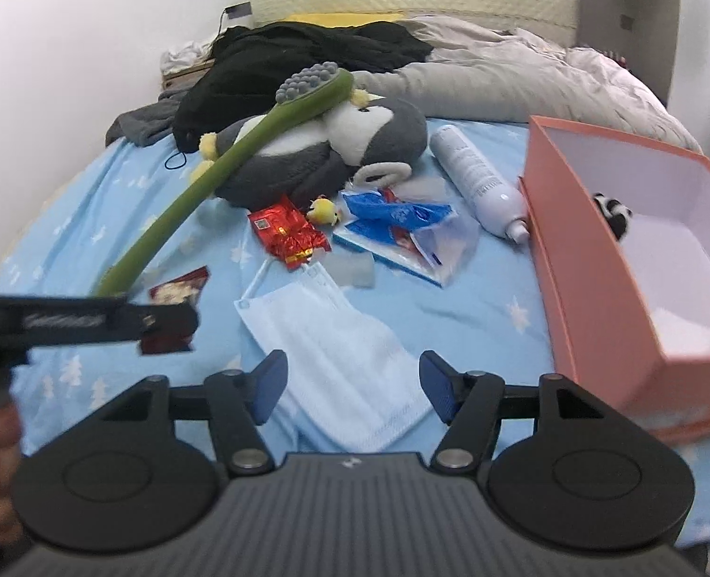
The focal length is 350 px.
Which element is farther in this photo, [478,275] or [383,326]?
[478,275]

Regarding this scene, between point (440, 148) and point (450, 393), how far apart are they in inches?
17.18

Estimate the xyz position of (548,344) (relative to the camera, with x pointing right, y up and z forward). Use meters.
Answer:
(0.166, -0.049, 0.265)

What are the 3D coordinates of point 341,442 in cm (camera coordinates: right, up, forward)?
(-0.9, -10.5, 22.1)

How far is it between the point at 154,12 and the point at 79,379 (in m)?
2.021

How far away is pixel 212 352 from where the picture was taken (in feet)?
0.959

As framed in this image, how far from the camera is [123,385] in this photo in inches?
10.48

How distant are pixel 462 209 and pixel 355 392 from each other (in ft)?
0.868

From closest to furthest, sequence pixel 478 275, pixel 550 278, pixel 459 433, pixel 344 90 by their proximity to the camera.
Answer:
pixel 459 433
pixel 550 278
pixel 478 275
pixel 344 90

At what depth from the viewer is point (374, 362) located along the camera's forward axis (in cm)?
26.9

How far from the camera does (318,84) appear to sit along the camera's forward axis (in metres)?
0.380

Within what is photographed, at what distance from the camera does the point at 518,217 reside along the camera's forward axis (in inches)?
13.16

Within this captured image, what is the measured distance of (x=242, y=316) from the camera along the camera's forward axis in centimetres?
31.0

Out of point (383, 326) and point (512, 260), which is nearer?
point (383, 326)

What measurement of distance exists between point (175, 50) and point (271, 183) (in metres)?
1.821

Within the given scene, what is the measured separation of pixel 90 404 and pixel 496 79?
2.573 ft

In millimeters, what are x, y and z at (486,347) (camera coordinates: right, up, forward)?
(108, -49, 271)

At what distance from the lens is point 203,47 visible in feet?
4.775

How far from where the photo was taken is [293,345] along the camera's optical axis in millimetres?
285

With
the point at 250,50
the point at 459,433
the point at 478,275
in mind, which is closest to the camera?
the point at 459,433

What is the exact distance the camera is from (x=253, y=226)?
1.271ft

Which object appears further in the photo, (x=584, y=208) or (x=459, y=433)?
(x=584, y=208)

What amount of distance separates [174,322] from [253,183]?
0.843 ft
